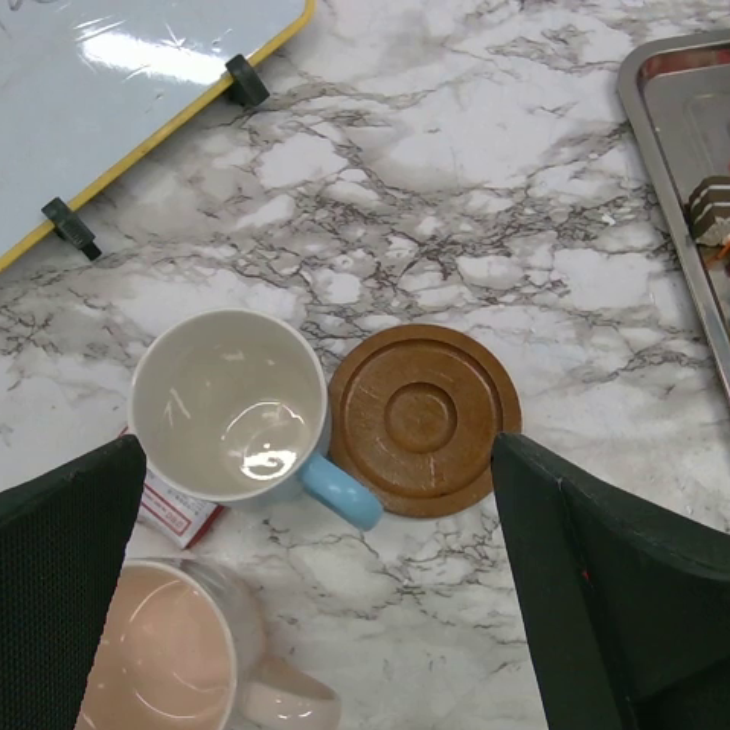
Query: Taking the brown saucer at 424,400 as the starting point, is the tray at 698,95 up or down in the frame?
Result: Up.
Query: The brown saucer at 424,400 is where the tray at 698,95 has to end up. Which way does it move, left or right?
Result: Left.
Query: gripper goes 43cm forward, fingertips past the tray at 698,95? True or false?
Result: True.
